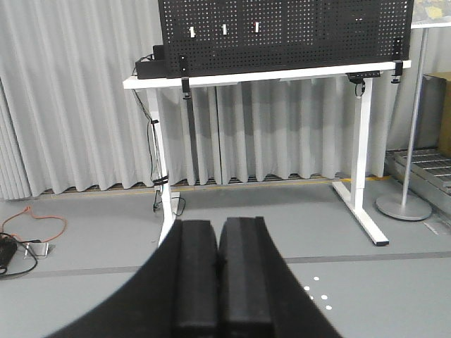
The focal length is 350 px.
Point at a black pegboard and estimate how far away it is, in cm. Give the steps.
Position in the image: (304, 33)
Edges: (163, 38), (409, 38)
Size in pixels = 409 - 163 = 246 px
Physical size: about 98.3 cm
Distance = focal length * physical size / size in pixels = 350 * 98.3 / 246 = 139.9 cm
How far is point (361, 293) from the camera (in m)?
1.360
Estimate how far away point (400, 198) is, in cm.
198.8
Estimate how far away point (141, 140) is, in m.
2.270
